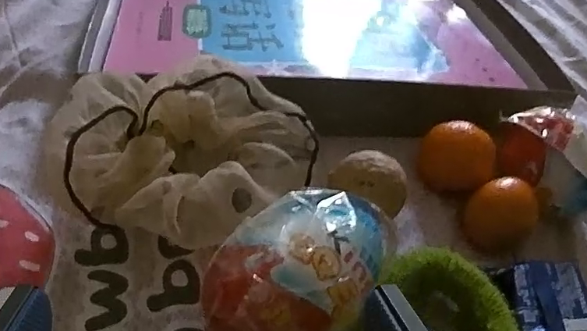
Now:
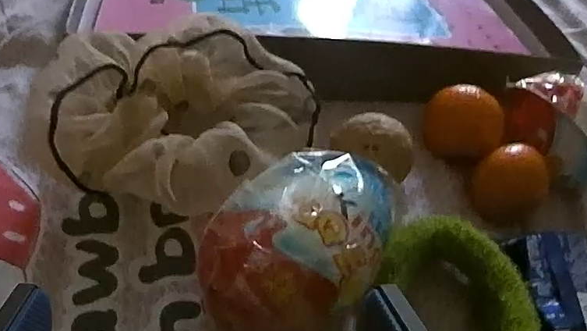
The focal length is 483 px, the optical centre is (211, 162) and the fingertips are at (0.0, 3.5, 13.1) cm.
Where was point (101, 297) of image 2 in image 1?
[112, 323]
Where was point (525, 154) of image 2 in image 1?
[516, 187]
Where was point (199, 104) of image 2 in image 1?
[204, 143]
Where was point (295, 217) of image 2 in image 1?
[292, 252]
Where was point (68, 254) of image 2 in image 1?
[81, 283]
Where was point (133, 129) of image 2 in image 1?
[143, 168]
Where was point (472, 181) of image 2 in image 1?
[464, 213]
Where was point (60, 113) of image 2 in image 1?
[75, 152]
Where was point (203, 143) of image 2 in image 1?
[208, 181]
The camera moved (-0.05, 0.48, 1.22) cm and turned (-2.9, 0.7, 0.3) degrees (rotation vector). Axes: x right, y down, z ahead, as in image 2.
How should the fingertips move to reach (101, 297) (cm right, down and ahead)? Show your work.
Match in image 1: (112, 323)
Lens distortion: small
Corrected for the turn = (112, 323) rotated by (2.9, -0.7, -0.3) degrees = (108, 297)
Parallax in x = 108 - 101 = 7 px, too small to triangulate
Depth by eye ≈ 16.3 cm
Right of the camera ≈ -3.9 cm
Down from the camera ≈ 4.8 cm
Offset = (right, down, depth) - fingertips = (-3.9, 4.8, 16.3) - (0.0, 3.5, 13.1) = (-3.9, 1.3, 3.2) cm
Would the fingertips close on that exact spot? no
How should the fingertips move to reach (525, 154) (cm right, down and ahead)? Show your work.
Match in image 1: (516, 187)
Lens distortion: too large to triangulate
Depth by eye ≈ 18.0 cm
Right of the camera ≈ 13.8 cm
Down from the camera ≈ -0.3 cm
Offset = (right, down, depth) - fingertips = (13.8, -0.3, 18.0) - (0.0, 3.5, 13.1) = (13.8, -3.8, 4.9) cm
Would the fingertips close on that exact spot? no
